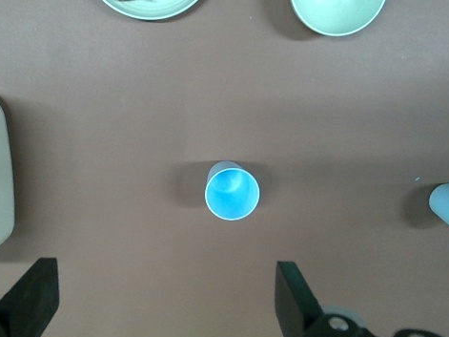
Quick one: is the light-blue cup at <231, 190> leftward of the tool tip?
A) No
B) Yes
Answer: A
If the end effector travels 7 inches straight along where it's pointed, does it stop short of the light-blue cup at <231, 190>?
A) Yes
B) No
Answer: A
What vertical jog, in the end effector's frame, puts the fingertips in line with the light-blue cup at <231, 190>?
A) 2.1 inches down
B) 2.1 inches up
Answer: A
